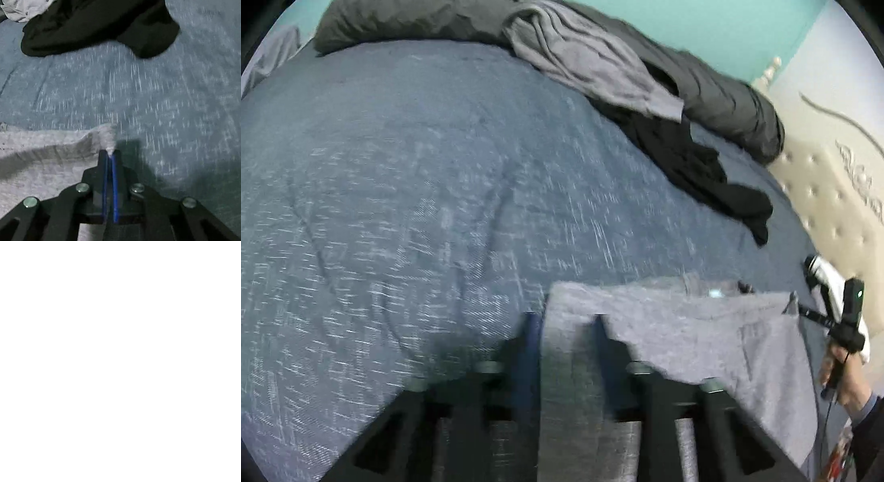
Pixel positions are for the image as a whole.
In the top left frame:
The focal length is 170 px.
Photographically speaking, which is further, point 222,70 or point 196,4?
point 196,4

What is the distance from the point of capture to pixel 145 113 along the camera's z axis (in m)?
0.17

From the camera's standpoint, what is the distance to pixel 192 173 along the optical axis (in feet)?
0.42

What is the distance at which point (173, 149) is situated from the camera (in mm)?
142

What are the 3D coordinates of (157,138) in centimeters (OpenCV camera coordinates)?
(3.4, 1.7, 15.2)

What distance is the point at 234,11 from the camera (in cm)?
22.2

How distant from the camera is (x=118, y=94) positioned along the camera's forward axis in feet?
0.61

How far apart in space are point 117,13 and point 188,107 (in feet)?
0.54

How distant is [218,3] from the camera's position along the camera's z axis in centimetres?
24.6

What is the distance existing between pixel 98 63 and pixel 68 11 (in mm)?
211

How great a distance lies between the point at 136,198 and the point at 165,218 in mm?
20

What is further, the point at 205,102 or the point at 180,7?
the point at 180,7

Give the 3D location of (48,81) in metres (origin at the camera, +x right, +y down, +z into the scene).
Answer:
(-0.111, -0.059, 0.233)

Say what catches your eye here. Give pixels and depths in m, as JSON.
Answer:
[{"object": "blue bedcover", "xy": [203, 88], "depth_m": 0.163}, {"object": "black garment", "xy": [97, 21], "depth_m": 0.219}]

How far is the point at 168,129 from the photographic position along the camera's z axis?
6.02 inches

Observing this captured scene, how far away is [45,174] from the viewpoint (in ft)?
0.49

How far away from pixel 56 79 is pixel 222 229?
25.2cm

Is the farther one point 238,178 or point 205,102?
point 205,102
